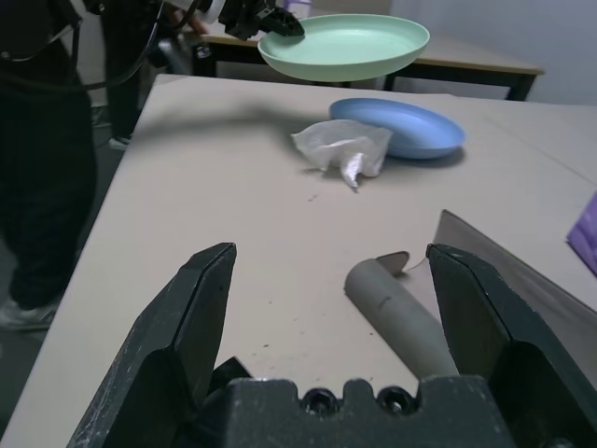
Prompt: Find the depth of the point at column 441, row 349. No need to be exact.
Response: 20 cm.

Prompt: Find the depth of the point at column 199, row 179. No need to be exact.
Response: 35 cm.

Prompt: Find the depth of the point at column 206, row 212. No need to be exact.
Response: 31 cm.

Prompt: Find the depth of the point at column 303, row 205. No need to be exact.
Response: 34 cm.

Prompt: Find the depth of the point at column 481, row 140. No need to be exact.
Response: 57 cm.

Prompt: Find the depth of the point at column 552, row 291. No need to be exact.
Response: 21 cm.

